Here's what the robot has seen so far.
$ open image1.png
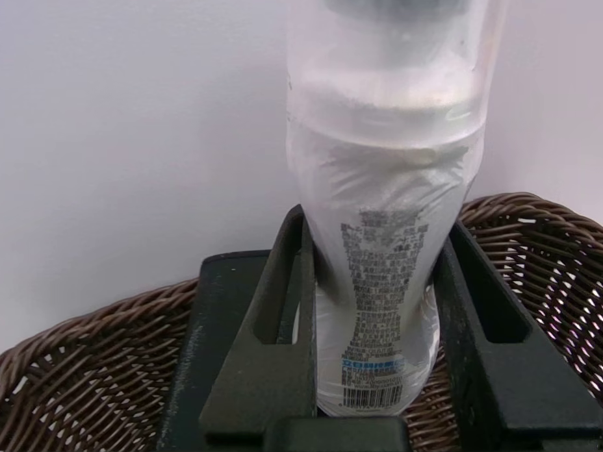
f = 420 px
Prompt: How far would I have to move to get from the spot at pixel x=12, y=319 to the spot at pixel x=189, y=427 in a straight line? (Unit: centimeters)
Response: ~11.9 centimeters

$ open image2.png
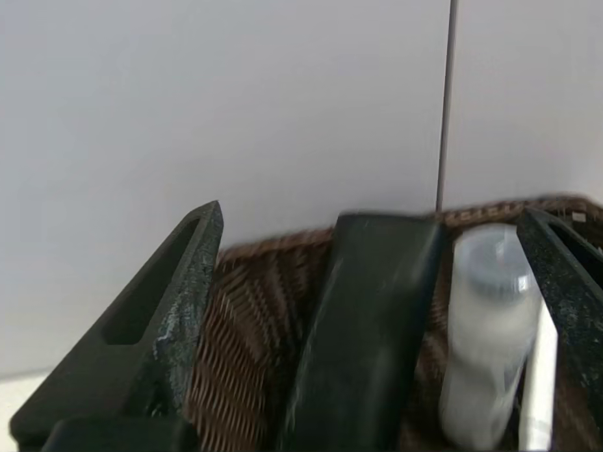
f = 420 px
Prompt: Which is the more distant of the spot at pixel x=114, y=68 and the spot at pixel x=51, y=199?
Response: The more distant is the spot at pixel x=51, y=199.

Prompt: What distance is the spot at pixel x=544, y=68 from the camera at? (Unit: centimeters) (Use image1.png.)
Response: Its depth is about 19.7 centimeters.

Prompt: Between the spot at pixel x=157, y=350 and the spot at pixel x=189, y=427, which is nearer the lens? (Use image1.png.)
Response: The spot at pixel x=189, y=427 sits closer.

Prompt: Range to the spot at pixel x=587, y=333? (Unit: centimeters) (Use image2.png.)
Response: It's 8.5 centimeters away.

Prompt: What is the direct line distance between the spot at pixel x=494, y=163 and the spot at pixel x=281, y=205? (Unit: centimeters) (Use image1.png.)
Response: Close to 11.8 centimeters.

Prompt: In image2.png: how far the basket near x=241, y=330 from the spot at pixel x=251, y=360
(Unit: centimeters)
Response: They're about 2.4 centimeters apart.

